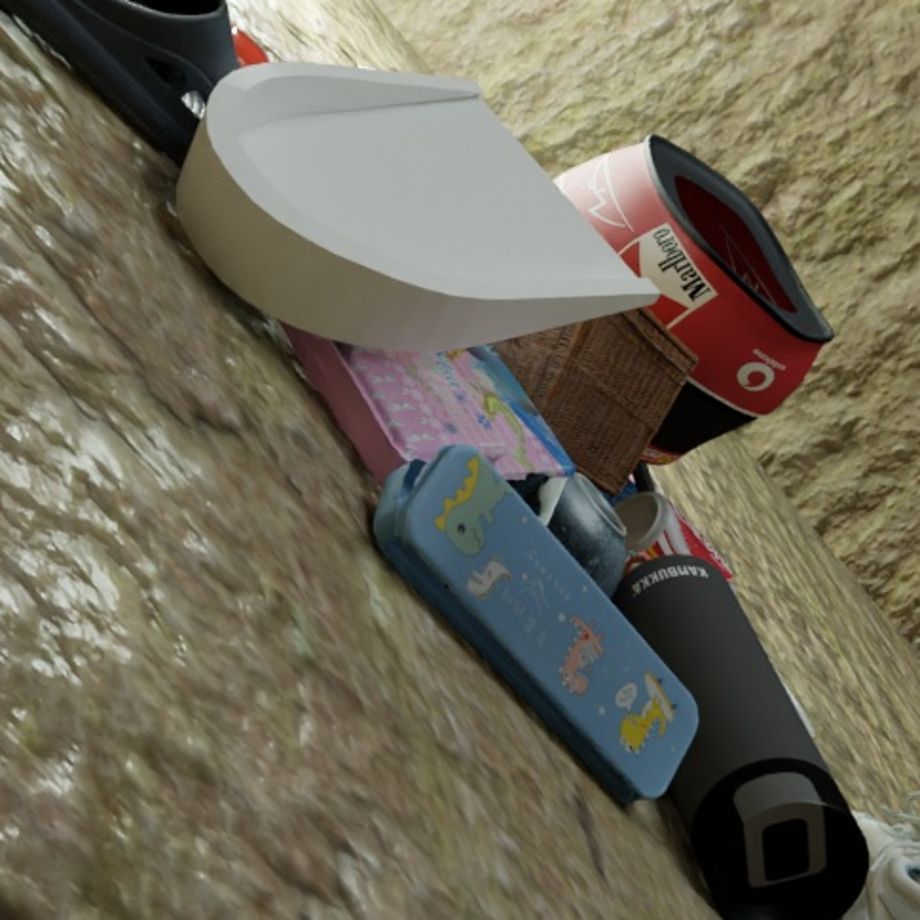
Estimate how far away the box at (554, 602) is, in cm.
83.2
